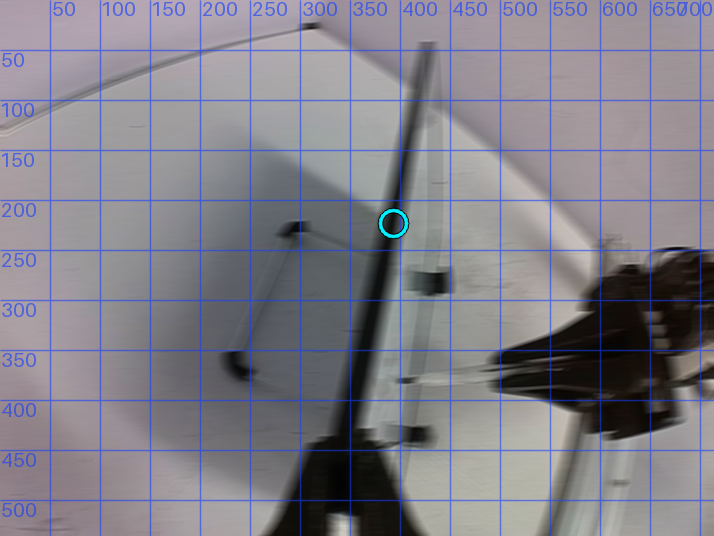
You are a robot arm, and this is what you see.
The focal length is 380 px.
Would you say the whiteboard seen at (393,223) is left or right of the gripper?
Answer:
right
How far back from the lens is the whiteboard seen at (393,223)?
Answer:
0.120 m
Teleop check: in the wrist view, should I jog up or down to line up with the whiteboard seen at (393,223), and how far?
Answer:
0.046 m up
